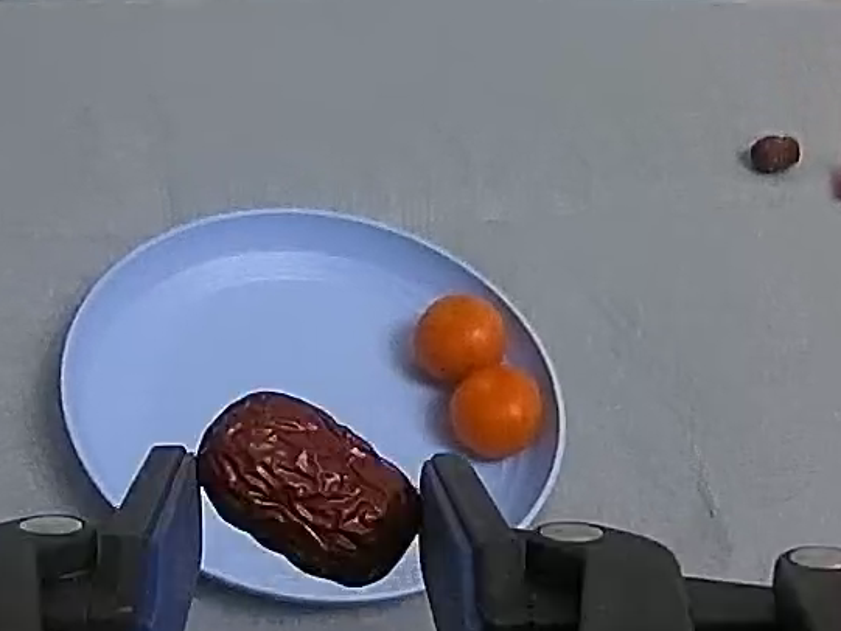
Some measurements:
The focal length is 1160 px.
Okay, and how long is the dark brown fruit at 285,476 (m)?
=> 0.029
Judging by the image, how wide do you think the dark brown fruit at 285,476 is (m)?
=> 0.018
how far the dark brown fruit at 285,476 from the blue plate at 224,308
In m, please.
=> 0.363
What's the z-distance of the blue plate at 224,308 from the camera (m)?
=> 0.499
